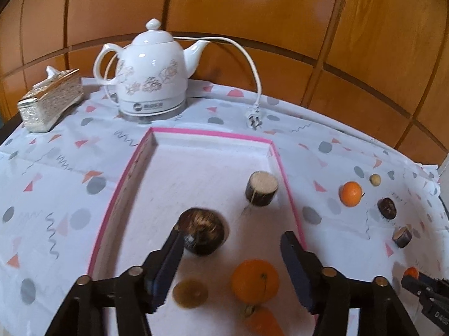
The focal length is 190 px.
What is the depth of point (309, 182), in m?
0.279
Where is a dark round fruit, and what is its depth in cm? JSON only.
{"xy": [203, 226], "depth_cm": 16.4}
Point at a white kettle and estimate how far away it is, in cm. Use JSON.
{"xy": [149, 74], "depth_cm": 26.3}
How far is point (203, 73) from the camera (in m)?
0.408
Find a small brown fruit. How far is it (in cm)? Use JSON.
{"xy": [190, 293], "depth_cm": 12.5}
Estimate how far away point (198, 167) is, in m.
0.253
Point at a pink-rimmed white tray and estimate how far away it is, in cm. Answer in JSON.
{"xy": [202, 133], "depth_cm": 27.3}
